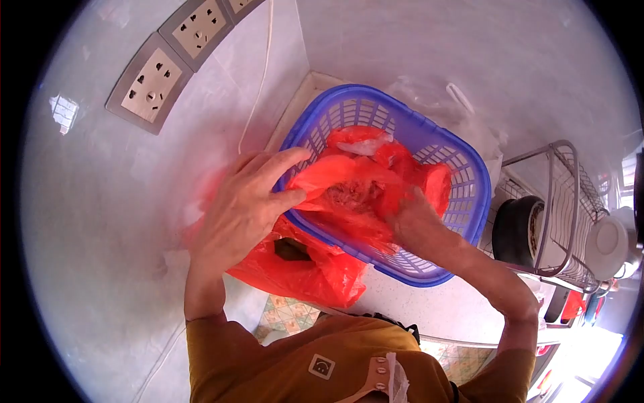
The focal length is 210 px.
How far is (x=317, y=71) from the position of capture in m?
0.465

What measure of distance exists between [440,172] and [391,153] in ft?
0.458

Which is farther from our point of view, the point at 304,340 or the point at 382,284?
the point at 382,284

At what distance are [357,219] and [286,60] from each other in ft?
1.237

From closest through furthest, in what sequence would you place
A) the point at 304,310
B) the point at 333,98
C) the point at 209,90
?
1. the point at 209,90
2. the point at 333,98
3. the point at 304,310

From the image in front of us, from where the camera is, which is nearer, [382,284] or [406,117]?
[406,117]

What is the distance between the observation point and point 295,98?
0.476 meters

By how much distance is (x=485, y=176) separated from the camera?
0.300m

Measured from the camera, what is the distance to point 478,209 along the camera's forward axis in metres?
0.304

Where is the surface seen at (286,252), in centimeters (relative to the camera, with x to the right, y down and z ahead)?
(-11.8, 12.3, 46.3)

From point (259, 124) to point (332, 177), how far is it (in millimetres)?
227

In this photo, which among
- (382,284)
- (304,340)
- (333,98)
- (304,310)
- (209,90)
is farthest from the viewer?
(304,310)

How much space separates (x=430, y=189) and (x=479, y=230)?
11.9 centimetres

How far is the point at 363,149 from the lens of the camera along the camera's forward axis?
0.448m

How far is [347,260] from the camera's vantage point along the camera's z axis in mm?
393

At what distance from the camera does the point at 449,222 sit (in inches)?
14.83

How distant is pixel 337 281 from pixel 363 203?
0.175 meters

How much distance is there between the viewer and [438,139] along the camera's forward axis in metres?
0.342

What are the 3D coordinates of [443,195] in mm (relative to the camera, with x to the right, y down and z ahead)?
(238, -10, 419)

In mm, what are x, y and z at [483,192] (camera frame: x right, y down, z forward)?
(261, -13, 301)

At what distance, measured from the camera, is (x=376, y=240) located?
412 mm

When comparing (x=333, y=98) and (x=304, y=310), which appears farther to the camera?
(x=304, y=310)

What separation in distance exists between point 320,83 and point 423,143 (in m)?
0.315
